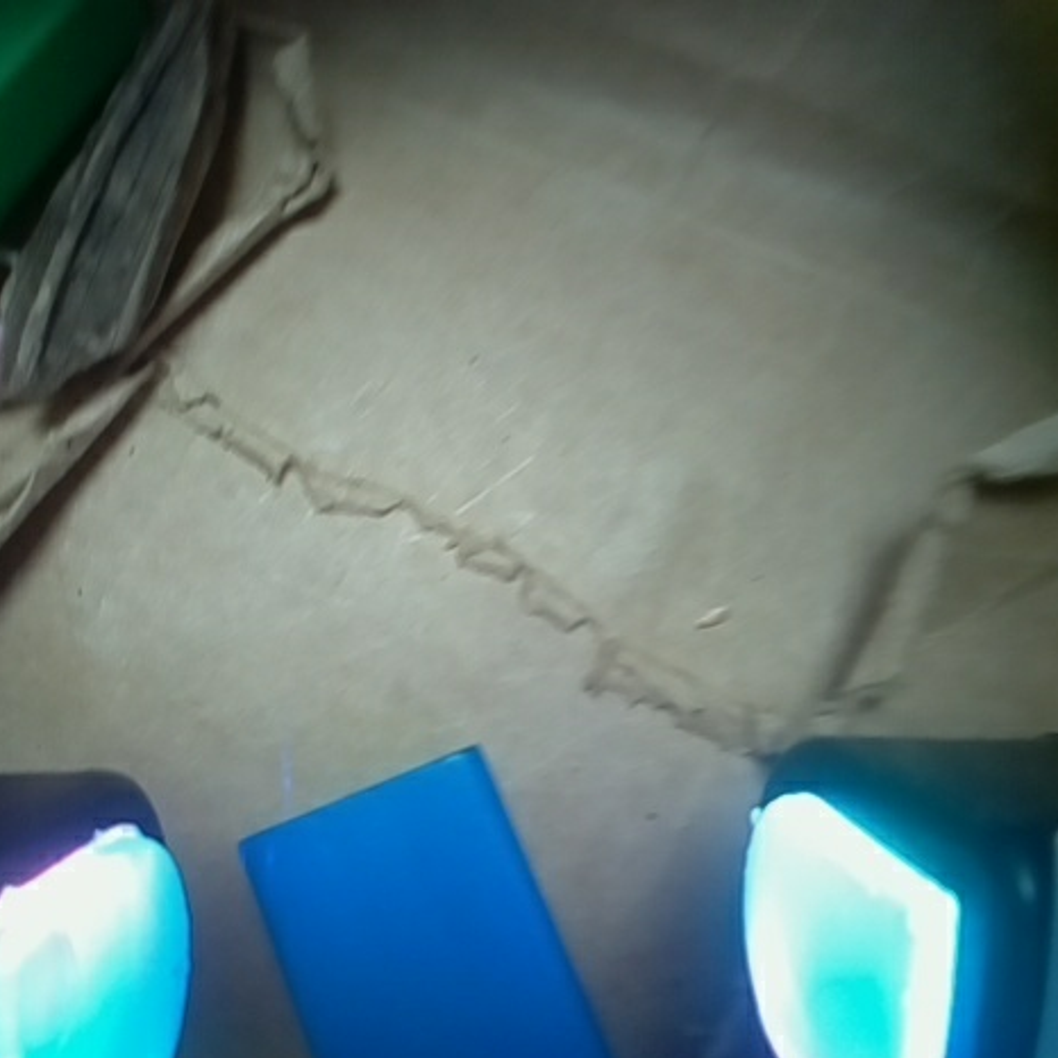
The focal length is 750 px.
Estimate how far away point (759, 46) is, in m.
0.10
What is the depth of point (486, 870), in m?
0.08
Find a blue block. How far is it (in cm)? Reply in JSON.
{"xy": [418, 943], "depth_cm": 8.1}
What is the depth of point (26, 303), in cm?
9.9
